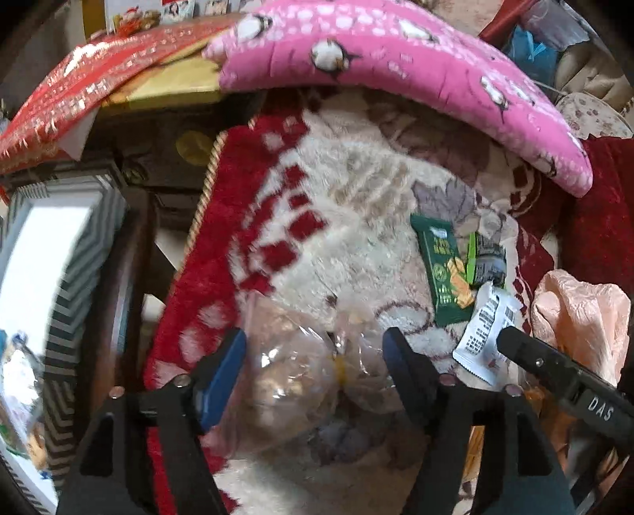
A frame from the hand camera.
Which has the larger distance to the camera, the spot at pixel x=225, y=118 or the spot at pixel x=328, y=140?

the spot at pixel x=225, y=118

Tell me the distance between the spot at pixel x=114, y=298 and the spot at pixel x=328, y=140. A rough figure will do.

217 mm

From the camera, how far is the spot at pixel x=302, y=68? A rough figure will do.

179 mm

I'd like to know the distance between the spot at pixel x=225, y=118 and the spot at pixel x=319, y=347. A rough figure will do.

347 mm

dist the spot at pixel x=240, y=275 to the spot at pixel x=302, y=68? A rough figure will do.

205 mm

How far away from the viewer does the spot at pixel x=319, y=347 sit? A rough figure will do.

121 mm

